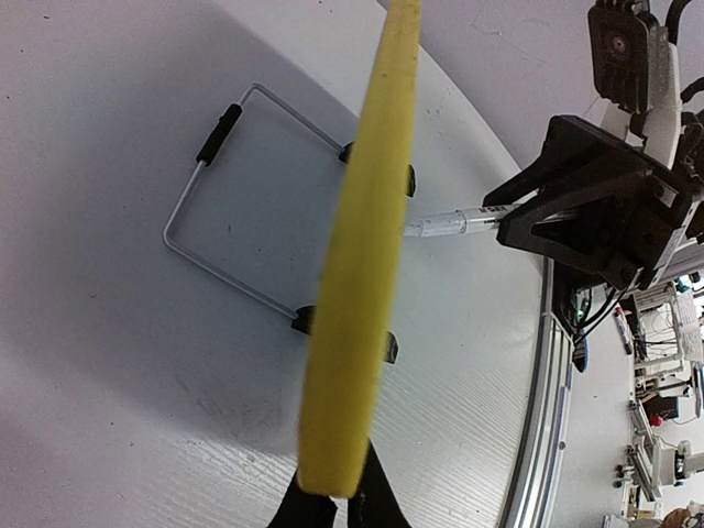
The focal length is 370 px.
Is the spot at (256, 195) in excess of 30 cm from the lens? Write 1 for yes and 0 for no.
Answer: 0
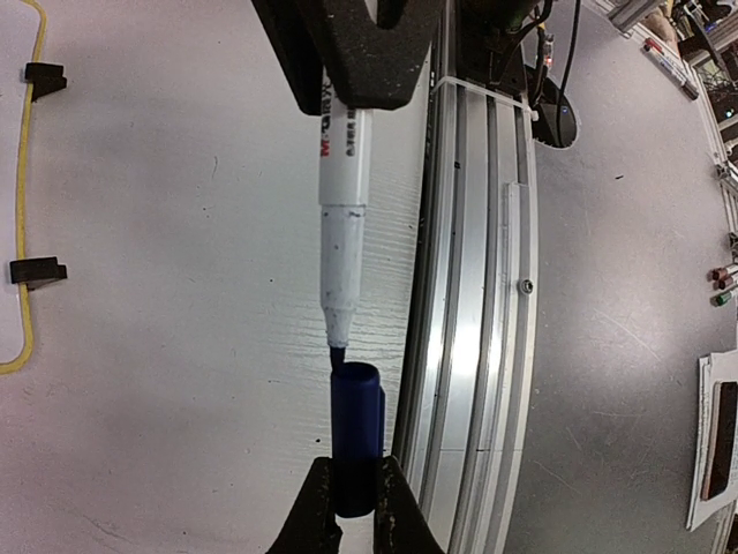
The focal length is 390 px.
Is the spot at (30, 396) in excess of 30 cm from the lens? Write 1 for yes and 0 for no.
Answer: 0
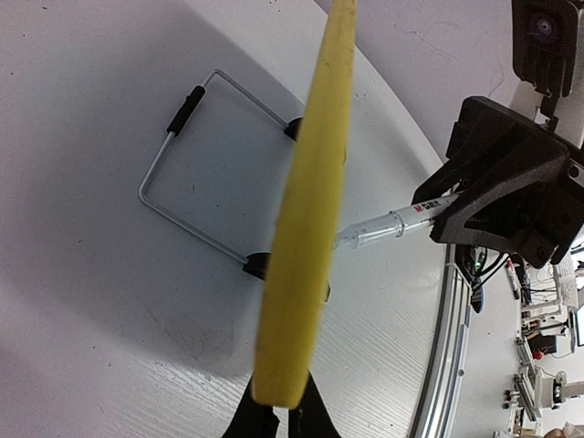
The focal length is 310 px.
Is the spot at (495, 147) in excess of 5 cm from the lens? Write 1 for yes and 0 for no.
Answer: 1
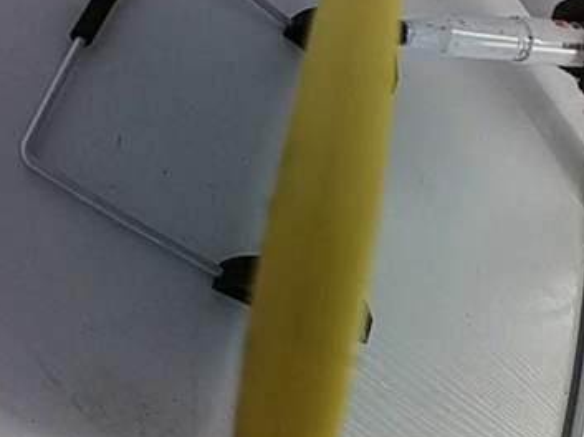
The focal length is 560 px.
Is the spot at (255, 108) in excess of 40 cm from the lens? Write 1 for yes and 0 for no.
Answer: 0
